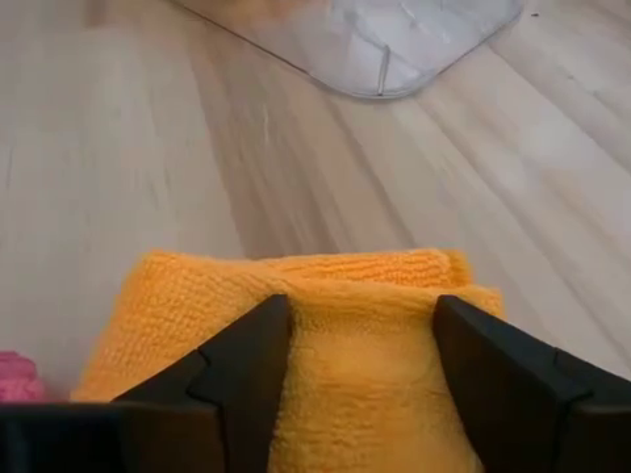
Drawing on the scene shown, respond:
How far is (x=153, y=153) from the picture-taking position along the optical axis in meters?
0.143

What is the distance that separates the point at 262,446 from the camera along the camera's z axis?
82 mm

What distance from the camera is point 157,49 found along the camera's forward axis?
17.8 cm

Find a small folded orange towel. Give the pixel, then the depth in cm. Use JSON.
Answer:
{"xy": [358, 393], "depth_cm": 9.6}

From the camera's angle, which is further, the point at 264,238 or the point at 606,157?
the point at 606,157

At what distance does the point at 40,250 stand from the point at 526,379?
122 millimetres

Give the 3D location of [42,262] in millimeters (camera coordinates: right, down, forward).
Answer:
(-73, 7, 117)

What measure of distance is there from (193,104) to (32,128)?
0.177 feet

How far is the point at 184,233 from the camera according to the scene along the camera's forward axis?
0.125m

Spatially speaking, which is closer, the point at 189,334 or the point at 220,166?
the point at 189,334

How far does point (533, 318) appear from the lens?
0.364 feet

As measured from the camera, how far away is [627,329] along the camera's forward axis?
0.110 meters

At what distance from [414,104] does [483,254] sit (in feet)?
0.226

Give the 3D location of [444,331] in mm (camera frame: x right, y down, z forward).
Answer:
(31, 23, 101)

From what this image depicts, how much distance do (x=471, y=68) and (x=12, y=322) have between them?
182 mm

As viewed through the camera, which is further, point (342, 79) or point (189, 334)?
point (342, 79)

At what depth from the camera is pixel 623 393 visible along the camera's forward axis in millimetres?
60

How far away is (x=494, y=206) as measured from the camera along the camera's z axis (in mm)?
134
